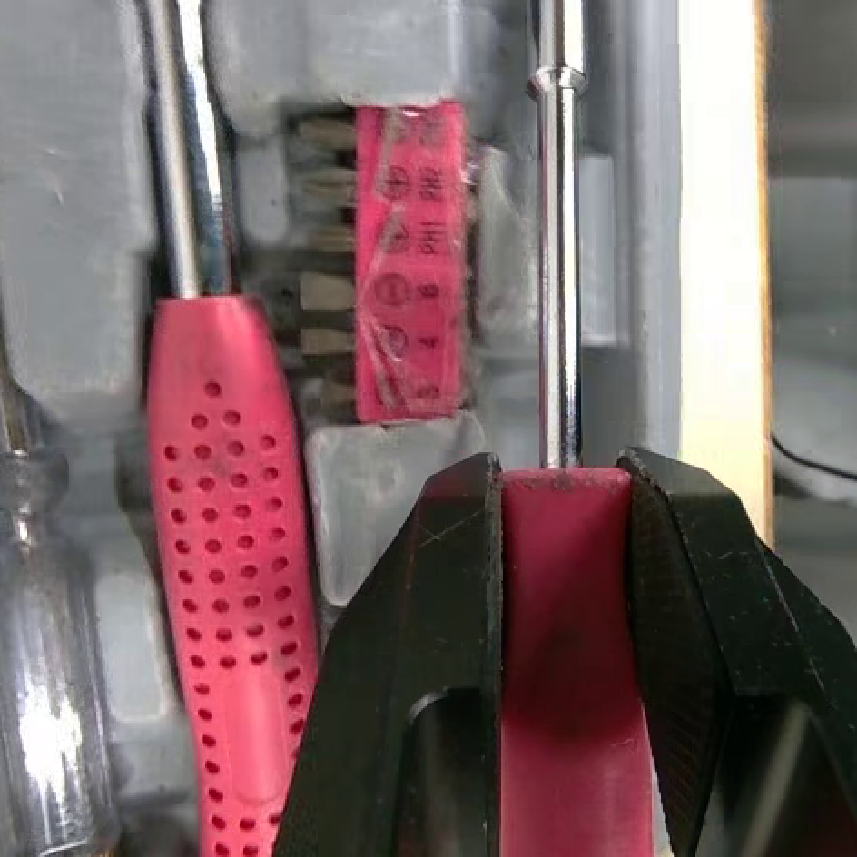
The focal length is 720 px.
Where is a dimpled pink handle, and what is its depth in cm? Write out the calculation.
Location: (224, 434)
Opposite edges: (163, 583), (309, 569)
Size in pixels = √((309 − 163)² + (583 − 569)²) = 147 px
Real size ≈ 2.2 cm
Distance = focal length × real size / size in pixels = 720 × 2.2 / 147 = 10.8 cm
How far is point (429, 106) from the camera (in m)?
0.11
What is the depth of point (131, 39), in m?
0.10
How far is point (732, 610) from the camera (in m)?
0.06
